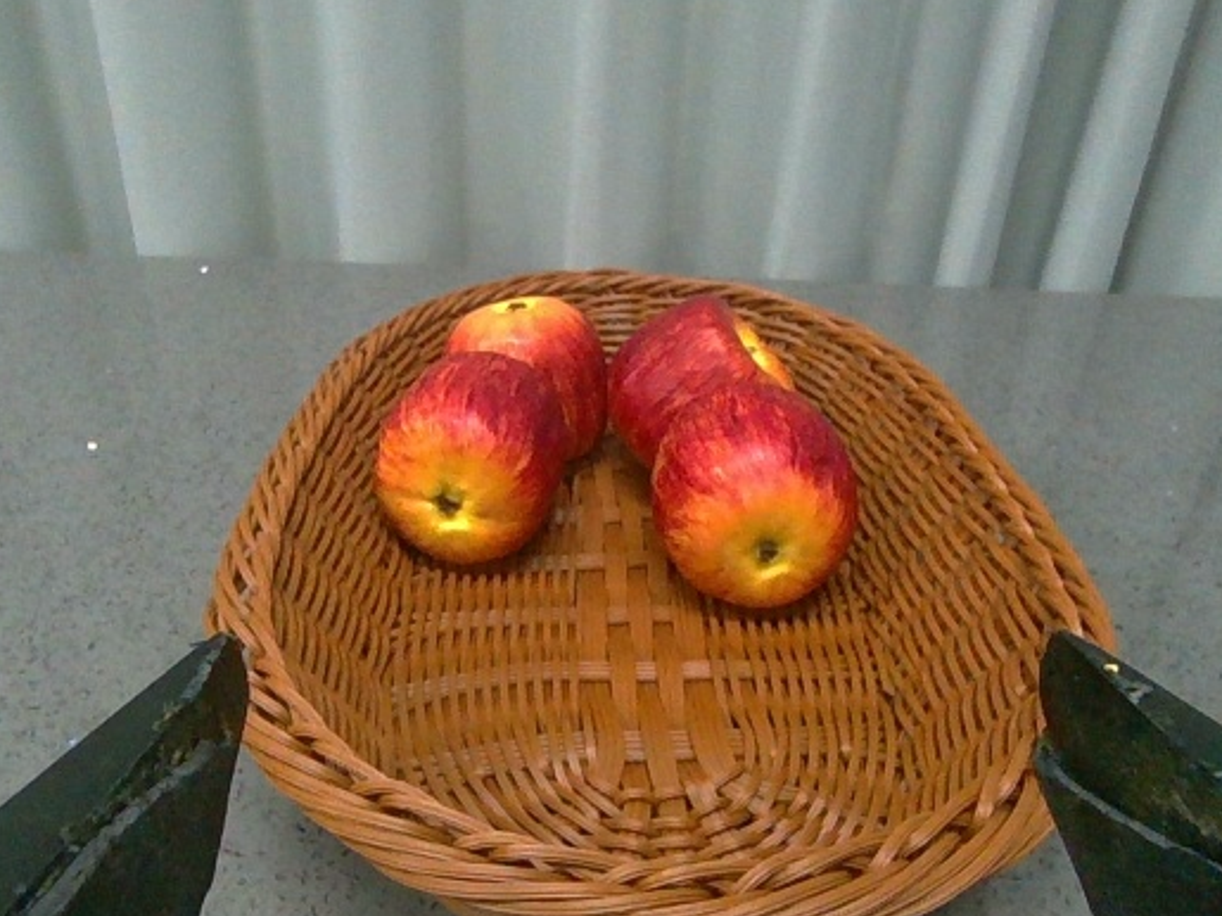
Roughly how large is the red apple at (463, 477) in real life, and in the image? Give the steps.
Actual span ≈ 7.3 cm
Opposite edges: (437, 558), (504, 356)
Span in the image = √((504 - 437)² + (558 - 356)²) = 213 px
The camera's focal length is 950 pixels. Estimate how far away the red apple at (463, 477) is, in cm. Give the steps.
Distance = focal length · actual span / span in the image = 950 · 7.3 / 213 = 32.6 cm
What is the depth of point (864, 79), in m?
0.597
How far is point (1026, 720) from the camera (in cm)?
21.4
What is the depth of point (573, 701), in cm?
27.8
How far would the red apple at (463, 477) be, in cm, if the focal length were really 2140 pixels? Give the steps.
Distance = focal length · actual span / span in the image = 2140 · 7.3 / 213 = 73.3 cm
